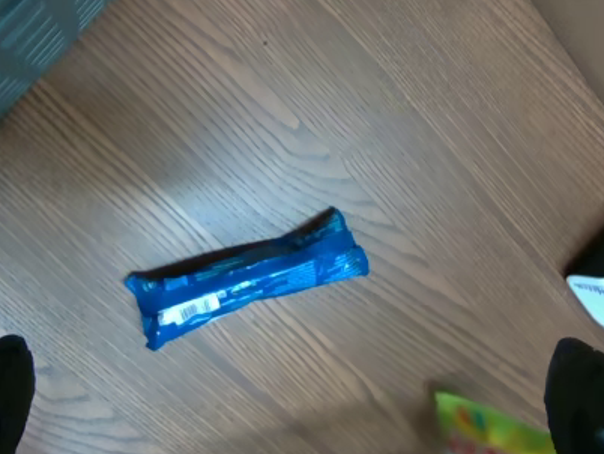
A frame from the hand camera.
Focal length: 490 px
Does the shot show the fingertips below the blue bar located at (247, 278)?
Yes.
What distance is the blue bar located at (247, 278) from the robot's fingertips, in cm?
29.7 cm, roughly.
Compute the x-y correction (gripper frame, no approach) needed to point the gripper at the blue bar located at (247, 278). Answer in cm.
Move the gripper 2.9 cm to the left and 16.1 cm down.
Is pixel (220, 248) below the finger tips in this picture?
No.
